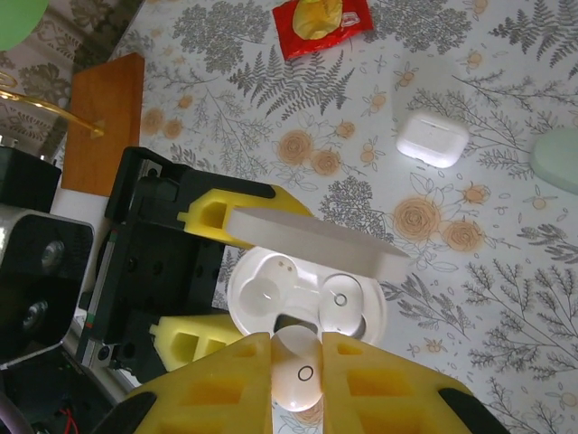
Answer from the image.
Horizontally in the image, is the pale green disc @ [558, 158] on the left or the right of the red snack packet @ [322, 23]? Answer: Right
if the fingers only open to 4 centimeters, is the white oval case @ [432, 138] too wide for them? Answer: Yes
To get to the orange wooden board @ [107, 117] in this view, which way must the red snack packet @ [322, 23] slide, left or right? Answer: Left
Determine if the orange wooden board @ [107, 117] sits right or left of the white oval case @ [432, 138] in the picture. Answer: Left
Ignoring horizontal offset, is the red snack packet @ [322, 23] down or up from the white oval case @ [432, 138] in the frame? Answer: Up
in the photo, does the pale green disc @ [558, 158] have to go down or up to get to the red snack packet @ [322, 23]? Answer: Up
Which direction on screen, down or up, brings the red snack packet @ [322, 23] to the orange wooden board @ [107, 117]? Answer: Down
